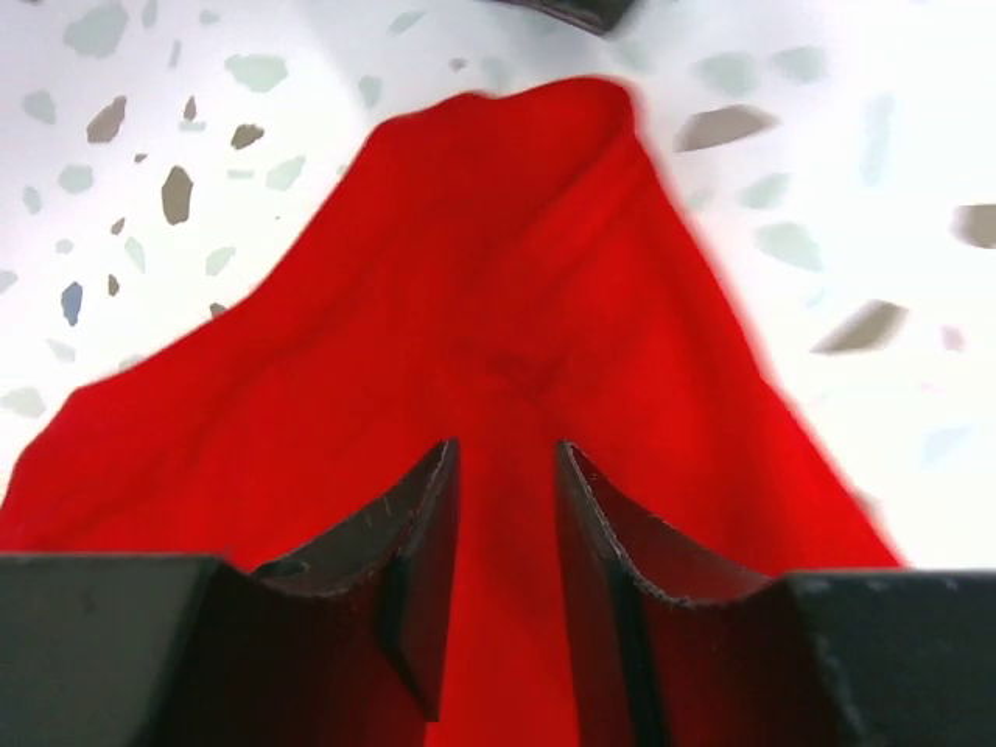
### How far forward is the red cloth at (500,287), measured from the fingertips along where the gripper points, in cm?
6.4

